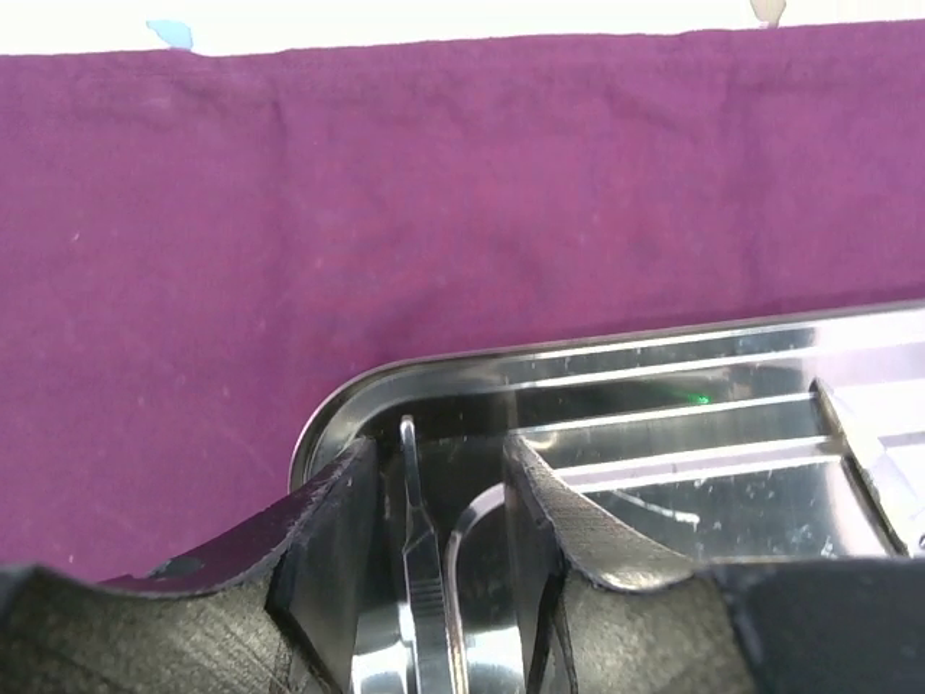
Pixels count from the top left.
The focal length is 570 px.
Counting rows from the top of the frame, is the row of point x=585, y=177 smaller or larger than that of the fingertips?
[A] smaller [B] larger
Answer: A
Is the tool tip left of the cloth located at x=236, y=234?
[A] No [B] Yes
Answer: A
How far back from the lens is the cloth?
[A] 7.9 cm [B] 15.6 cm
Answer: B
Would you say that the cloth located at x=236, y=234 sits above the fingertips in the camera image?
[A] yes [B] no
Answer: A
